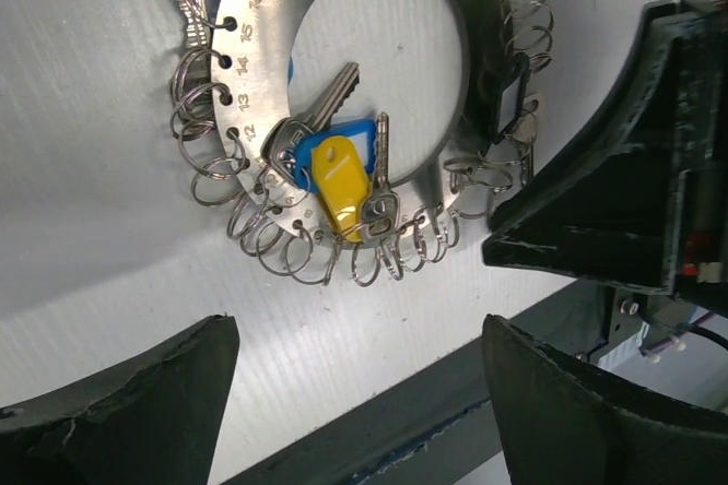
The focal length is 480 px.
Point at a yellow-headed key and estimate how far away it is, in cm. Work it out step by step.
Location: (340, 177)
Endpoints: (324, 140), (358, 219)
Size in pixels = √((358 − 324)² + (219 − 140)²) = 86 px
Physical size ≈ 3.6 cm
Distance = focal length × physical size ÷ size in pixels = 480 × 3.6 ÷ 86 = 20.1 cm
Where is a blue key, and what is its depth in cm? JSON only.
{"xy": [356, 130], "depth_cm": 18.9}
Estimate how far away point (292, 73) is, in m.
0.172
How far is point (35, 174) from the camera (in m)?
0.146
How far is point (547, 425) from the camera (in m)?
0.096
